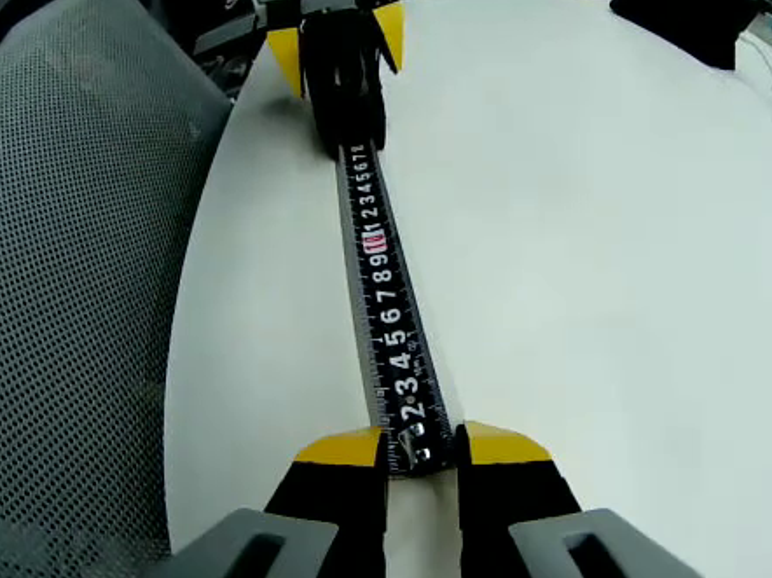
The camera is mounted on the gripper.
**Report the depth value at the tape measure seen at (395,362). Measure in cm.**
13.8 cm

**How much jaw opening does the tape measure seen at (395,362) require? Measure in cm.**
2.7 cm

